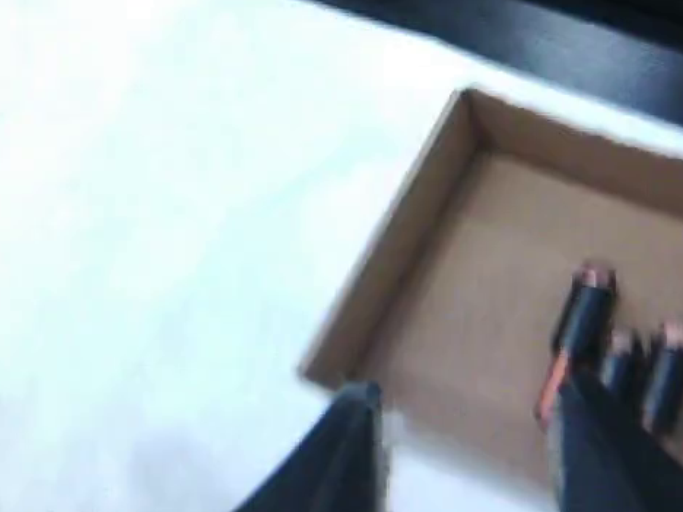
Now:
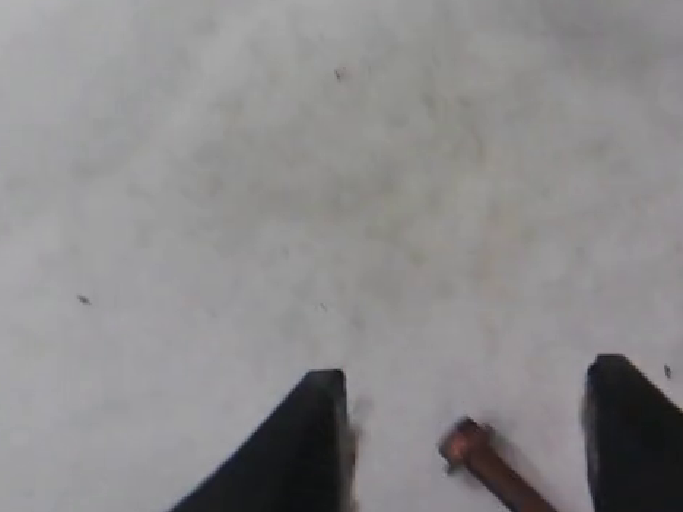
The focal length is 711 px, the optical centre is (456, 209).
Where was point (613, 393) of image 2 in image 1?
on the gripper
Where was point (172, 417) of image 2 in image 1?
out of view
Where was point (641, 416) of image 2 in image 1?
on the gripper
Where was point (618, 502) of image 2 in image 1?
on the gripper
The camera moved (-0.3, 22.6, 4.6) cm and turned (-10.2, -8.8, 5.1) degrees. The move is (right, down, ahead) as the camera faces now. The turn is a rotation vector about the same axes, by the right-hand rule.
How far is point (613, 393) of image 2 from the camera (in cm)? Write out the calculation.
Match in image 1: it moves with the camera, so can't triangulate
Estimated depth ≈ 10.4 cm
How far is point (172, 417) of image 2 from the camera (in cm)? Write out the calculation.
Match in image 1: out of view, so can't triangulate
Estimated depth ≈ 25.2 cm
